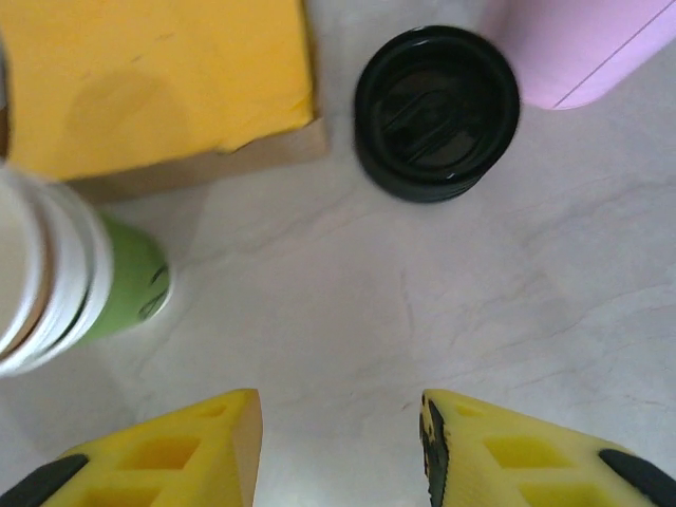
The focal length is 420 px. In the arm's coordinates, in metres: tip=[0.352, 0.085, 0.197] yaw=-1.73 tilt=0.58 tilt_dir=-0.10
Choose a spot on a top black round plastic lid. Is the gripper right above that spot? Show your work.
Top black round plastic lid: pixel (437, 106)
Where the gripper would land: (349, 340)
Gap right in the picture ≈ 0.055 m
Gap up in the picture ≈ 0.139 m
Picture right, in the arm's axes = (cos(yaw), sin(yaw)) = (cos(-1.73), sin(-1.73)) = (-0.159, -0.987)
Picture up, in the arm's axes = (-sin(yaw), cos(yaw)) = (0.987, -0.159)
Move = gap right × picture right + gap up × picture up = 0.055 × (-0.159, -0.987) + 0.139 × (0.987, -0.159) = (0.128, -0.076) m
Target = tip + move = (0.352, 0.085) + (0.128, -0.076) = (0.480, 0.009) m
Distance to move = √(0.128² + (-0.076)²) = 0.149 m
Lined up (within 0.02 m)? 0.149 ≥ 0.02, so no
